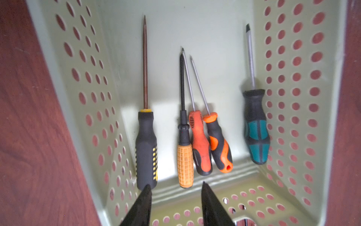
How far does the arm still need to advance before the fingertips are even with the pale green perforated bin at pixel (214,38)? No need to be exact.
0.12 metres more.

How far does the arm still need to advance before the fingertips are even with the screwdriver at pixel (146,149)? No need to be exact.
0.06 metres more.

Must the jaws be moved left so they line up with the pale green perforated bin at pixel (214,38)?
no

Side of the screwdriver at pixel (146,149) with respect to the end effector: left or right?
Left, judging by the image.

